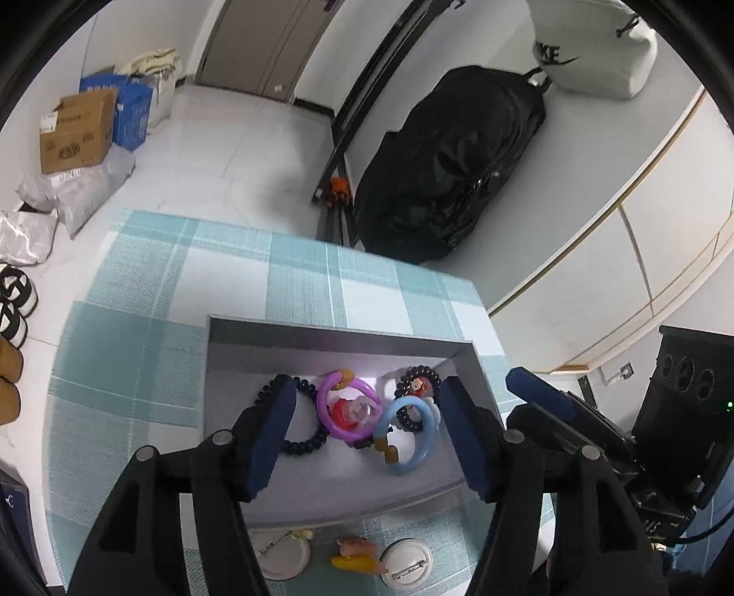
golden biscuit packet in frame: No.
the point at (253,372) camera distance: 17.2 centimetres.
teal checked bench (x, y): (138,367)
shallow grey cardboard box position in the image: (340,342)
